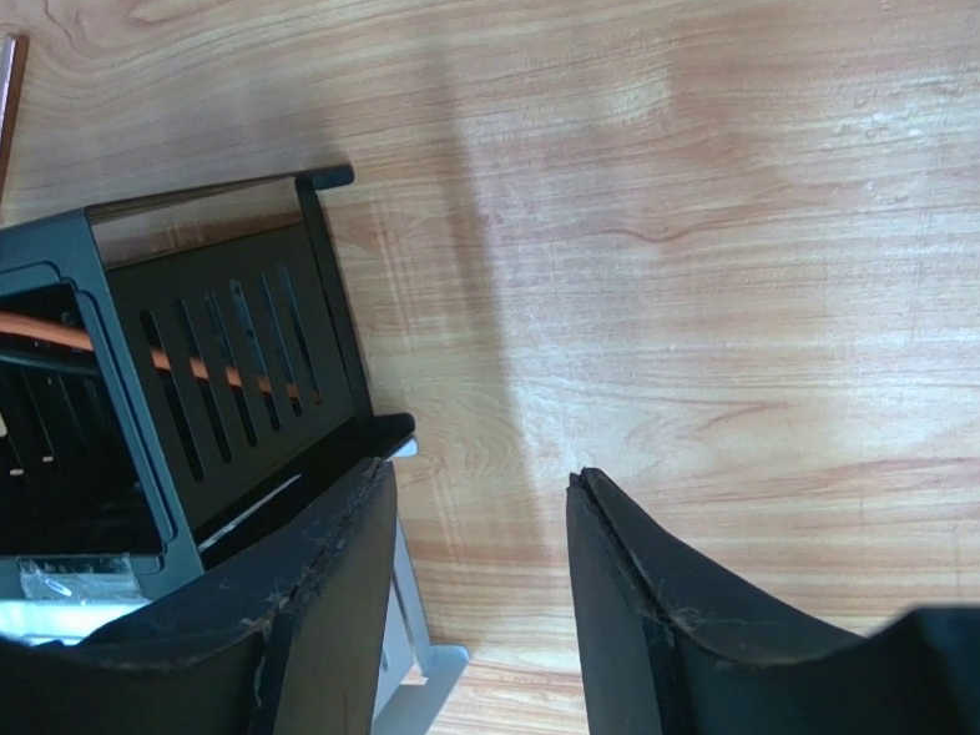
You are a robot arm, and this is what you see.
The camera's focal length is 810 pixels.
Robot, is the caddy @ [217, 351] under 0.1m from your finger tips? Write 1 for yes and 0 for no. 0
